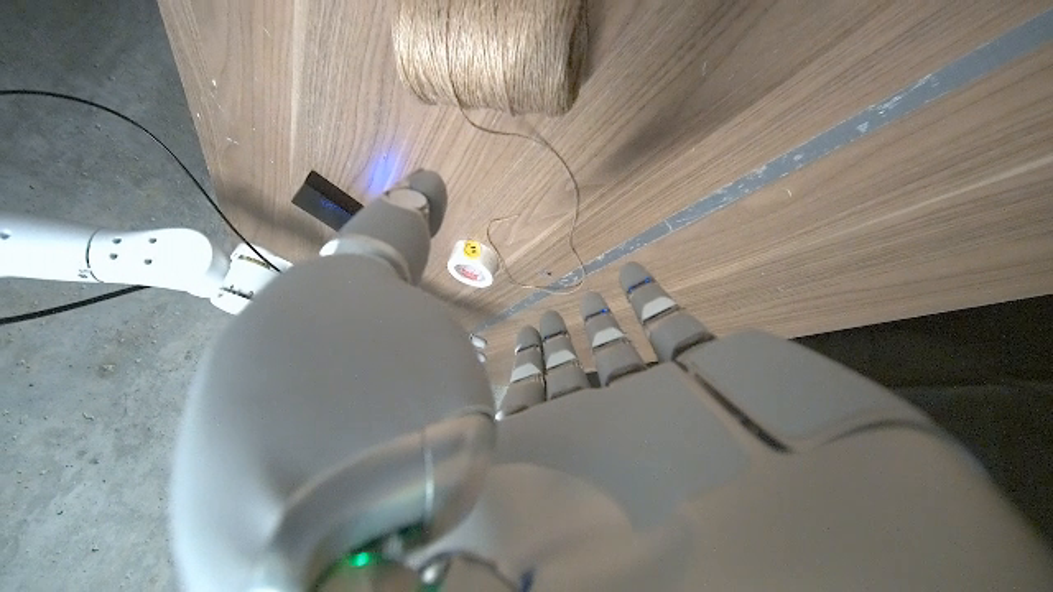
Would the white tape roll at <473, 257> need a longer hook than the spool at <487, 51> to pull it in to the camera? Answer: yes
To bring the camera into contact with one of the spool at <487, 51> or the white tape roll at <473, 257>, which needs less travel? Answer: the spool
